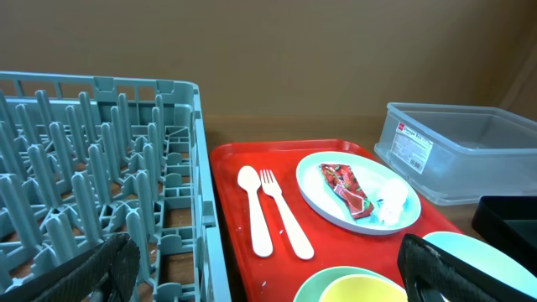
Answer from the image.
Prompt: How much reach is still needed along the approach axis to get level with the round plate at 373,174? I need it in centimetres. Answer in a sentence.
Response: The fingertips would draw even with the round plate at 373,174 after a forward move of 32.9 centimetres.

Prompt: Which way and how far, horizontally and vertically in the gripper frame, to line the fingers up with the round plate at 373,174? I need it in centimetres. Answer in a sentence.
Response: The alignment correction needed for the round plate at 373,174 in the gripper frame is 17.9 centimetres right and 16.8 centimetres down.

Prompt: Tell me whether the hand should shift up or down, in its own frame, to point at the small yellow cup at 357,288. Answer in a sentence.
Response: For pointing at the small yellow cup at 357,288, the required vertical shift in the tool frame is down.

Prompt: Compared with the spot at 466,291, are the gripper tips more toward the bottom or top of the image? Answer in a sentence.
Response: The gripper tips are closer to the top edge than the spot at 466,291.

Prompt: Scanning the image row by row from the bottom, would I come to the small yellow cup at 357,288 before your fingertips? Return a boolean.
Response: True.

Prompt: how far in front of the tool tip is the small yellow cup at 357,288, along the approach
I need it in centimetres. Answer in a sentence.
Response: Along where the gripper points, the separation between its tips and the small yellow cup at 357,288 is 5.8 centimetres.

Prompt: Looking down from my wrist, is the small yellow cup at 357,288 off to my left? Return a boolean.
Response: false

